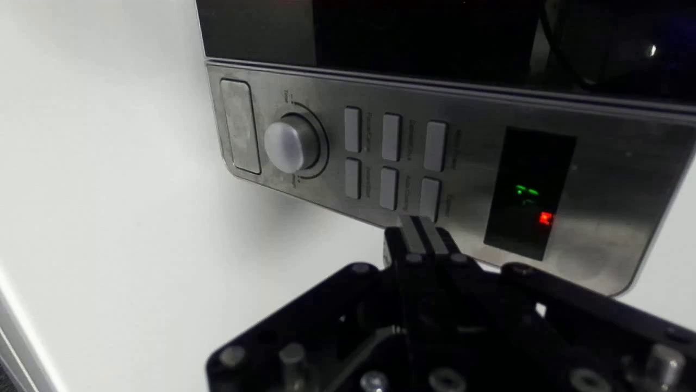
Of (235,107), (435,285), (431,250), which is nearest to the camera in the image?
(435,285)

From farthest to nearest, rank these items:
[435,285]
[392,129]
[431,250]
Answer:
1. [392,129]
2. [431,250]
3. [435,285]

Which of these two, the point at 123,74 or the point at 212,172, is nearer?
the point at 123,74

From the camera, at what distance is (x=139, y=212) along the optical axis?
0.24 meters

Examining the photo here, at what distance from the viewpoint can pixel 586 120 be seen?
130 mm

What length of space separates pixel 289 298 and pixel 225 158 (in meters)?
0.17

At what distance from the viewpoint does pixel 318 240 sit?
0.41 m

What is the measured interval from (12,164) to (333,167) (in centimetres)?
14.7

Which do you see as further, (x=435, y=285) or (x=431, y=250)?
(x=431, y=250)

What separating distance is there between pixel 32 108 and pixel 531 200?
22.0 cm

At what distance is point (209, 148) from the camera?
0.875ft

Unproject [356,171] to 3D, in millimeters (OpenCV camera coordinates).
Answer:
(4, -13, 199)

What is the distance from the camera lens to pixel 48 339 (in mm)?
213

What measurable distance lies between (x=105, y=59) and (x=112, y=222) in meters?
0.09

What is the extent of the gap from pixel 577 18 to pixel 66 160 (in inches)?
8.97

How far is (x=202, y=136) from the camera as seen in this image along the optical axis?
259mm

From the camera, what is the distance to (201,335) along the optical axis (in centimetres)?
30.4

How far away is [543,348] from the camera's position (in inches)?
3.38

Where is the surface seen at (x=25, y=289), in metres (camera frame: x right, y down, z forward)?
(-0.161, 0.046, 0.199)

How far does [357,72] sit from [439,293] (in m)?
0.11

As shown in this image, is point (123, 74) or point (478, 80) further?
point (123, 74)

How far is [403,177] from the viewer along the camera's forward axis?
183mm

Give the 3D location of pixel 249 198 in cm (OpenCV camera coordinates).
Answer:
(-7.8, 0.1, 31.1)
